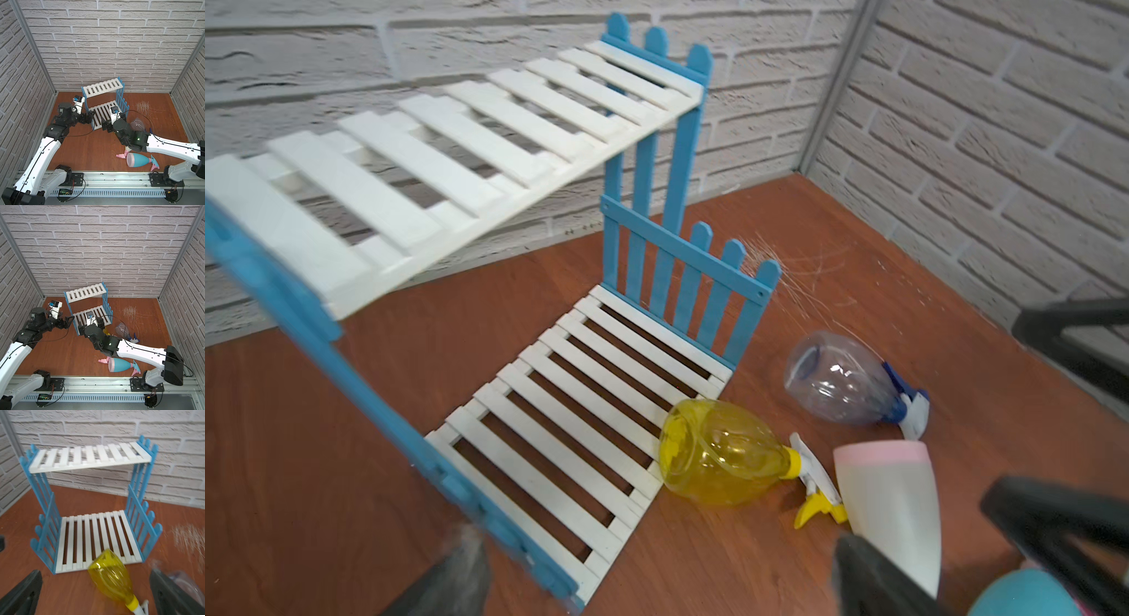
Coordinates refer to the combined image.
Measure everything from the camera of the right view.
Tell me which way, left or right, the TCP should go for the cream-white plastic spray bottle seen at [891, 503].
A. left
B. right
B
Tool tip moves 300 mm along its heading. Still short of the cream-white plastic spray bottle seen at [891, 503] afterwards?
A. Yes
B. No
B
